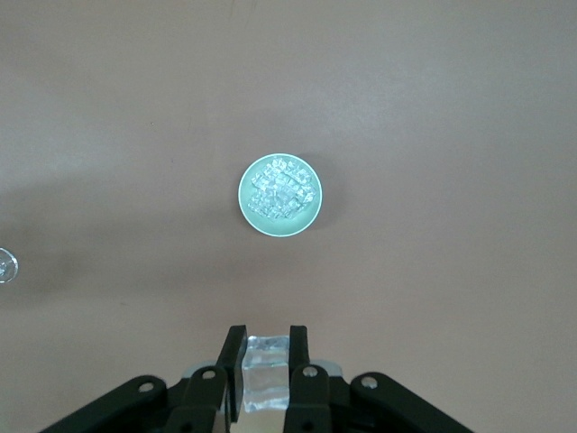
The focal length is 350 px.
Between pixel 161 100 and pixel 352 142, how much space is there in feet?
1.10

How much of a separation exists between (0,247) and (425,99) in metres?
0.82

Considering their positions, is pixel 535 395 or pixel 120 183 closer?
pixel 120 183

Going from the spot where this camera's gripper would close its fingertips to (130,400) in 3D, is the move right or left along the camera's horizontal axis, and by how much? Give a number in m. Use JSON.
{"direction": "left", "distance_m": 0.036}

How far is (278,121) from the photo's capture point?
0.59m

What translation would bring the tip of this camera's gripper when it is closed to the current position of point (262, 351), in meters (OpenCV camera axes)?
(-0.001, -0.002, -0.014)

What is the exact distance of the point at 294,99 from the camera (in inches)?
23.14

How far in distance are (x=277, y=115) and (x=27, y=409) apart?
0.79 metres

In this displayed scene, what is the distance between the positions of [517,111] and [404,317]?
0.41m

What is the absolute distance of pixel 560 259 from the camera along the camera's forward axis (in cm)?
61.6

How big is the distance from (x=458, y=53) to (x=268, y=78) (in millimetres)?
313

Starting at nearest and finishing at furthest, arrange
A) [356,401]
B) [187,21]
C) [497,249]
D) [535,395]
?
1. [356,401]
2. [187,21]
3. [497,249]
4. [535,395]

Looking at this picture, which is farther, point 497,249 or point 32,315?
point 32,315

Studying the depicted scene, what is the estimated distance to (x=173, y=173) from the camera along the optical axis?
0.62 m

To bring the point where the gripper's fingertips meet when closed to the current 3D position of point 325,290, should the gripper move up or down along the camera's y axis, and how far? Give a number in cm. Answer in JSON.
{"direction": "down", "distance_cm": 7.4}

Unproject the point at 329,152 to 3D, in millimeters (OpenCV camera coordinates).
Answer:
(67, -112, 602)

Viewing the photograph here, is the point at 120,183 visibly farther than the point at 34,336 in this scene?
No

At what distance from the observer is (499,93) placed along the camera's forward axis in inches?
22.45

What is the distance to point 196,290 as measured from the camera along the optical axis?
2.160 ft

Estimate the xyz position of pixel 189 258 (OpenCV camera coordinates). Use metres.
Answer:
(-0.187, 0.075, 0.647)

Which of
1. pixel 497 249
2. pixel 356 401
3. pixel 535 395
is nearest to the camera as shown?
pixel 356 401

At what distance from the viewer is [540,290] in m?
0.63

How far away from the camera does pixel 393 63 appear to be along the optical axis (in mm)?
570

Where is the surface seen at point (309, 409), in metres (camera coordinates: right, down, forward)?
(0.005, 0.051, 0.091)

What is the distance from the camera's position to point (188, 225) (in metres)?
0.64

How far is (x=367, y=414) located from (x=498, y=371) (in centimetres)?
71.4

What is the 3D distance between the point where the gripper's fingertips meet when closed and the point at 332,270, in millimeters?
485
